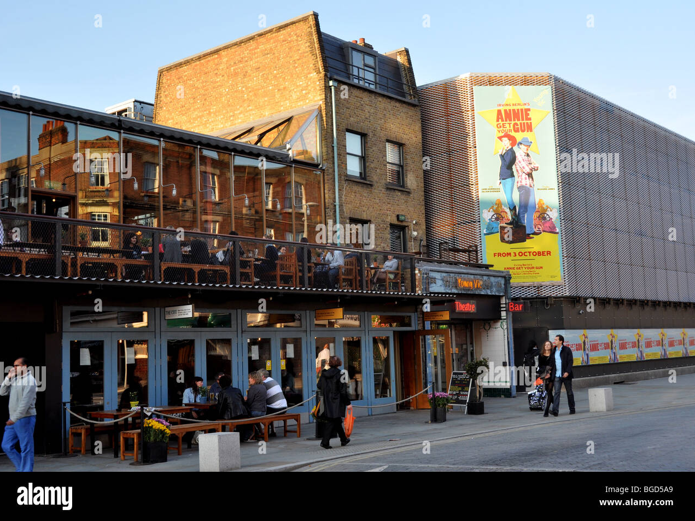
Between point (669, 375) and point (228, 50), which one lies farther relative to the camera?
point (669, 375)

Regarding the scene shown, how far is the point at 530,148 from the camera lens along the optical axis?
28147 millimetres

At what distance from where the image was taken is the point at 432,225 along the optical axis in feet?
92.7

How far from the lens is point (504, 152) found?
28.0 meters

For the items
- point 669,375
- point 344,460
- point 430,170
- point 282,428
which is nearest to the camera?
point 344,460

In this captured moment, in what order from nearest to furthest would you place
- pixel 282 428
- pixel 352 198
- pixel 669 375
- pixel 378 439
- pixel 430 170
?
pixel 378 439 → pixel 282 428 → pixel 352 198 → pixel 430 170 → pixel 669 375

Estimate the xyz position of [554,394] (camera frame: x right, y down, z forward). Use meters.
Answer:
(5.20, 3.36, 19.06)

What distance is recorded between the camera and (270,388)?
16.7m

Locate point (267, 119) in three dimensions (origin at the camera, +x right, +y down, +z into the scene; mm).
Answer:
(-2637, -4610, 24913)

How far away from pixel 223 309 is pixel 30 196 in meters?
5.02

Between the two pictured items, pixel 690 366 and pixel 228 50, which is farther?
pixel 690 366

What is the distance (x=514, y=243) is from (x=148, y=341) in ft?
50.6

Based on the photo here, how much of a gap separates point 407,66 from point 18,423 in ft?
65.5

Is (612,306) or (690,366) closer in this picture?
(612,306)

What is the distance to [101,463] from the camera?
43.5 ft

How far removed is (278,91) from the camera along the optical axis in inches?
985

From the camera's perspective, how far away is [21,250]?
13.9m

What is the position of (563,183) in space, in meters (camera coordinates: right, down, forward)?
(8.11, -2.88, 28.56)

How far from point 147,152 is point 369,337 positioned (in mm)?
8154

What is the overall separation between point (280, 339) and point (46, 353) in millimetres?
6271

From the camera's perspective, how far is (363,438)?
15.8m

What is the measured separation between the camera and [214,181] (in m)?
20.3

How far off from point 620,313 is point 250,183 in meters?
18.0
